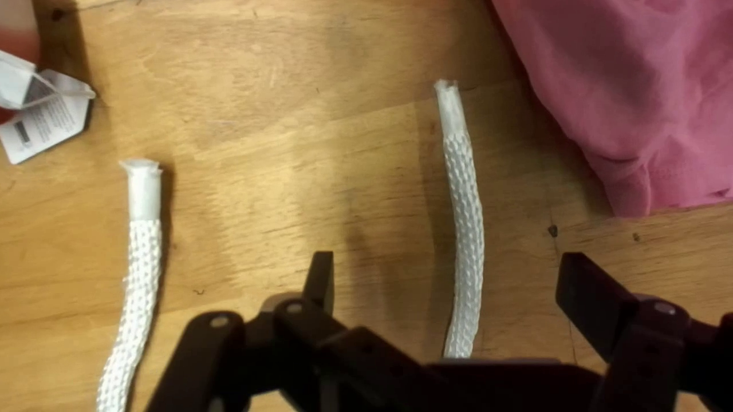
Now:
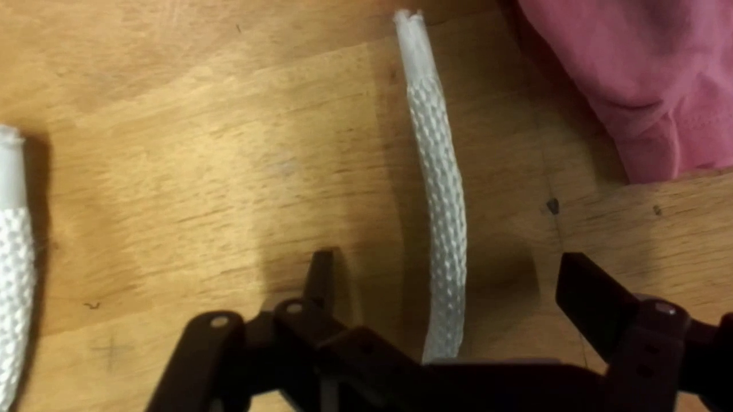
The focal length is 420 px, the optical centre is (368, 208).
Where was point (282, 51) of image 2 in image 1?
[349, 107]
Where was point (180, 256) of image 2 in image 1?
[266, 258]
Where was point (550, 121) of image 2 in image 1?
[553, 165]
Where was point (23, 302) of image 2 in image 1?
[153, 287]
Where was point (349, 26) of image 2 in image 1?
[401, 90]
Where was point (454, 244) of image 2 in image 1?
[474, 257]
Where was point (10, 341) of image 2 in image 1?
[143, 316]
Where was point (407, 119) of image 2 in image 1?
[442, 162]
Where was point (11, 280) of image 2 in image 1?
[147, 272]
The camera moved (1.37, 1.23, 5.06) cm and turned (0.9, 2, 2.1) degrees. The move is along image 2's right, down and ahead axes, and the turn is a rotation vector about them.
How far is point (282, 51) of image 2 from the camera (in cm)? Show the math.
Match in image 1: (349, 107)
Lens distortion: small
With the camera's turn undone = (349, 107) rotated by (-0.9, -2, -2.1) degrees = (331, 115)
Parallax in y = 115 - 51 = 64 px
Pixels from centre = 115 - 208 = -93 px
Depth = (focal length · move down - pixels from centre · move ahead) / parallax = (420 · 1.23 - (-93) · 5.06) / 64 = (516.6 - (-470.58)) / 64 = 987.18 / 64 = 15.4 cm
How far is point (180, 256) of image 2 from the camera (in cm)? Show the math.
Match in image 1: (266, 258)
Lens distortion: small
With the camera's turn undone = (266, 258) rotated by (-0.9, -2, -2.1) degrees = (252, 269)
Parallax in x = 252 - 180 = 72 px
Pixels from centre = 252 - 368 = -116 px
Depth = (focal length · move right - pixels from centre · move ahead) / parallax = (420 · 1.37 - (-116) · 5.06) / 72 = (575.4 - (-586.96)) / 72 = 1162.36 / 72 = 16.1 cm
